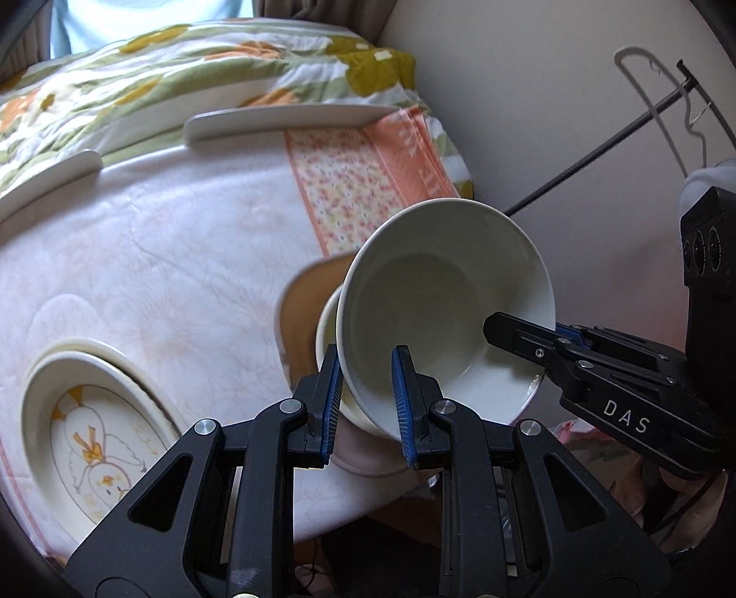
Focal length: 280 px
The picture puts point column 216, row 74 at a depth of 417 mm.
The camera's distance to point column 436, row 65 comes out to 780 mm.
The straight-line distance between point column 220, row 227 and point column 436, row 65 is 994 mm.
The depth of point column 220, row 227 is 225 mm.
The distance from point column 216, row 74 to point column 260, row 443 is 673 mm.
Of point column 184, row 268 and point column 260, row 443, the one in front from the camera's view is point column 260, row 443.
Point column 190, row 223 is at a depth of 214 mm.
The depth of point column 218, row 477 is 53 mm.
